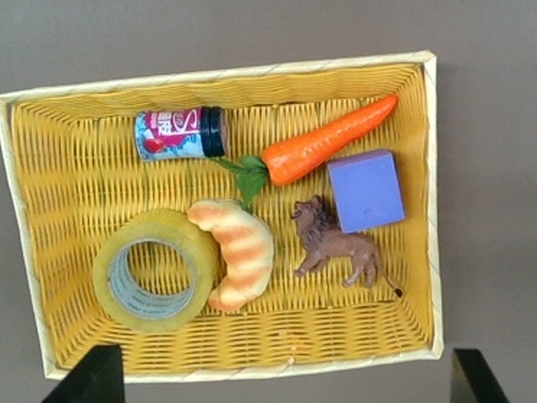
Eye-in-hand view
Q1. If you cut the photo vertically between the carrot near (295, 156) and the small bottle near (192, 133), would the small bottle near (192, 133) be on the right-hand piece?
A1. no

Q2. If the tape gets towed away from the middle of the image, which side goes last, right or left?
A2. right

Q3. Seen from the camera, does reaching the croissant from its left put the hand between the tape and the croissant?
A3. yes

Q4. Which way do you tap the small bottle near (192, 133), left or right in this view, to close the gap between it and the carrot?
A4. right

